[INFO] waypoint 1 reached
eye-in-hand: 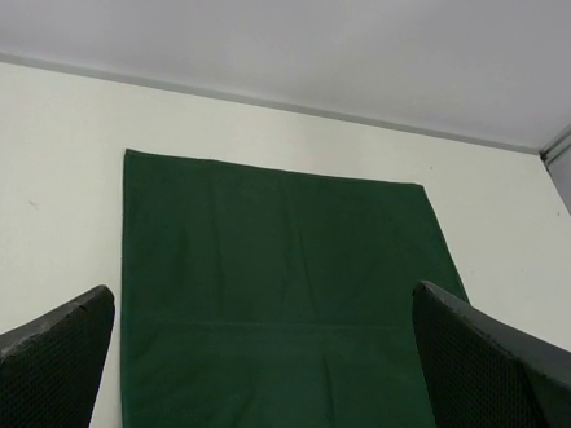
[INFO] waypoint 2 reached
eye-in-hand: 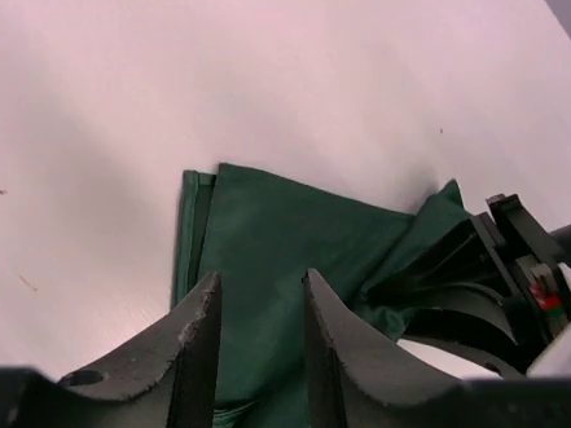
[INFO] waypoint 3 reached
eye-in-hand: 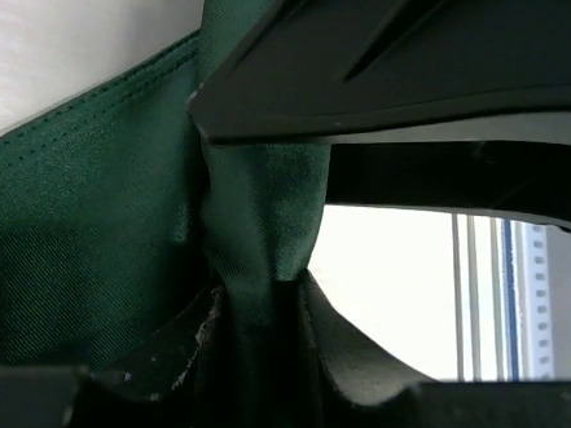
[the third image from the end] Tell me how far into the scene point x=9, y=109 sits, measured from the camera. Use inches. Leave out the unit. 25
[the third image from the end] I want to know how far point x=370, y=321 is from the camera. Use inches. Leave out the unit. 26
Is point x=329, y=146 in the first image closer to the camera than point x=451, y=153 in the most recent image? no
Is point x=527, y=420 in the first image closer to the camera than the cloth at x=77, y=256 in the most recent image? yes
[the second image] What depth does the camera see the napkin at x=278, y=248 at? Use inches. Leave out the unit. 12
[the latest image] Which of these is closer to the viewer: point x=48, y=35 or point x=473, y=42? point x=473, y=42
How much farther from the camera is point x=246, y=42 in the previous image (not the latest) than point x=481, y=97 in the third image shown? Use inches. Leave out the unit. 10
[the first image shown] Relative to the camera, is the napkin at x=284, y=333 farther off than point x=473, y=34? no
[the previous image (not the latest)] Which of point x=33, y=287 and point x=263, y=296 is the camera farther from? point x=263, y=296
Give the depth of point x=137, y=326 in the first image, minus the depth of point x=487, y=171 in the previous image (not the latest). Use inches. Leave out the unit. 4
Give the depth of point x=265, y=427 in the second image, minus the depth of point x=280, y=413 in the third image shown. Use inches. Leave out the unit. 5
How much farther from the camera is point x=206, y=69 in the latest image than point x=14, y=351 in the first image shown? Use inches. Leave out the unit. 2
